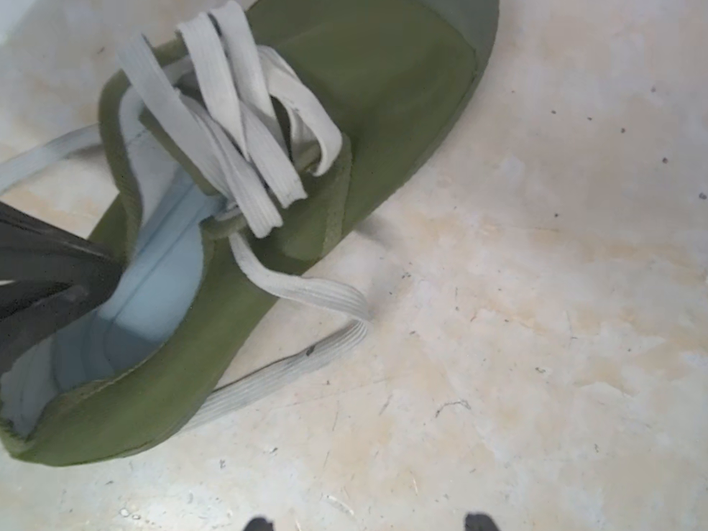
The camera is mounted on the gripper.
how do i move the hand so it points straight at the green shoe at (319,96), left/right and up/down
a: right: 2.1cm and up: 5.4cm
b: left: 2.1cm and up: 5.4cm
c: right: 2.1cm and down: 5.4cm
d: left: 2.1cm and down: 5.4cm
b: left: 2.1cm and up: 5.4cm
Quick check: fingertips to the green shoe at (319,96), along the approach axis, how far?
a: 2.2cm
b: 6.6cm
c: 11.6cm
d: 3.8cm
c: 11.6cm
